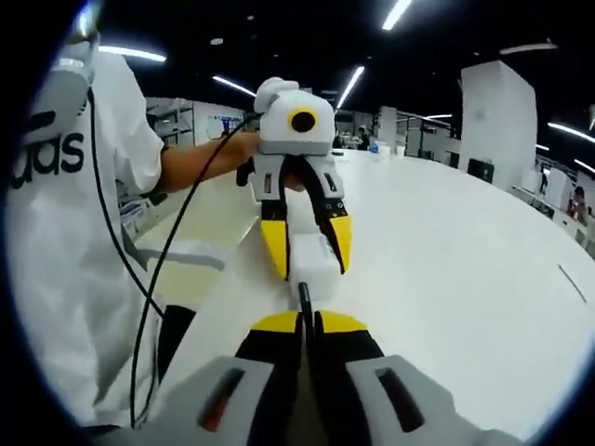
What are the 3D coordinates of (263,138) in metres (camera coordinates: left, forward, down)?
(0.046, 0.185, -0.091)

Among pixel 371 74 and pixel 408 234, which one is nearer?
pixel 408 234

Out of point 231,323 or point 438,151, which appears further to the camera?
point 438,151

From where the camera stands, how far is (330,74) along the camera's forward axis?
3910 millimetres

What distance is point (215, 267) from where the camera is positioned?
13.35 inches

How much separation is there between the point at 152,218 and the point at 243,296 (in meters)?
2.647

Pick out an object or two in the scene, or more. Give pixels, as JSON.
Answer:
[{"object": "thin black Type-C cable plug", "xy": [305, 295]}]

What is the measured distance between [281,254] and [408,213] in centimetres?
27.8

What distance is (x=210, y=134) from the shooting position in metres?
4.749

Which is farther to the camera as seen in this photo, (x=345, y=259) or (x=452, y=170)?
(x=452, y=170)

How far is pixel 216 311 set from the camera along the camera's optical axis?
0.137 m

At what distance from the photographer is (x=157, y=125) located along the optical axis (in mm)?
2912

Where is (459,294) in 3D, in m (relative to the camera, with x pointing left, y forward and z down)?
(-0.154, 0.147, 0.069)

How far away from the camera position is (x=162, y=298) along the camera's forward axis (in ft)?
0.887

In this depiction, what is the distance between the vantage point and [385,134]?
5.712 m

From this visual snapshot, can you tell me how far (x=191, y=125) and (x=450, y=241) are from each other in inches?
215.82

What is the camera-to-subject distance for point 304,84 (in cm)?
462.6

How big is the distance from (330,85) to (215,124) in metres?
3.583
